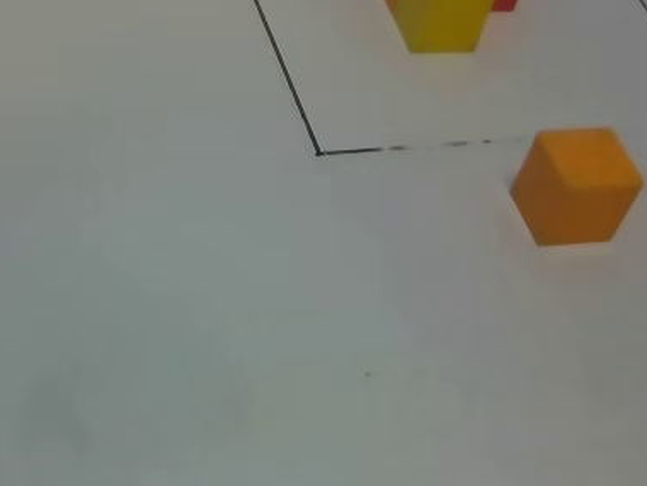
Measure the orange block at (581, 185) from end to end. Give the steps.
Physical size ≈ 6.1 cm
Edges: (512, 189), (642, 183)
Size in pixels = √((642 − 512)² + (189 − 183)²) = 130 px
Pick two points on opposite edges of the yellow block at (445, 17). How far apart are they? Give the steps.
Physical size ≈ 5.1 cm
Edges: (397, 17), (486, 17)
Size in pixels = 486 − 397 = 89 px
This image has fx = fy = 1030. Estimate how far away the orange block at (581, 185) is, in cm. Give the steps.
Distance from the camera = focal length × physical size ÷ size in pixels = 1030 × 6.1 ÷ 130 = 48.3 cm
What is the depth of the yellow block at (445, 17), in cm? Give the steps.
Distance from the camera = focal length × physical size ÷ size in pixels = 1030 × 5.1 ÷ 89 = 59.0 cm
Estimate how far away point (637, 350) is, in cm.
47.5
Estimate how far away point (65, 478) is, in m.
0.406
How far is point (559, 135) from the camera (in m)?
0.505
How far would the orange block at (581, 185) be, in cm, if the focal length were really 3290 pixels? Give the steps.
Distance from the camera = focal length × physical size ÷ size in pixels = 3290 × 6.1 ÷ 130 = 154.4 cm
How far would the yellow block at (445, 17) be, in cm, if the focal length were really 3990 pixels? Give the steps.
Distance from the camera = focal length × physical size ÷ size in pixels = 3990 × 5.1 ÷ 89 = 228.6 cm
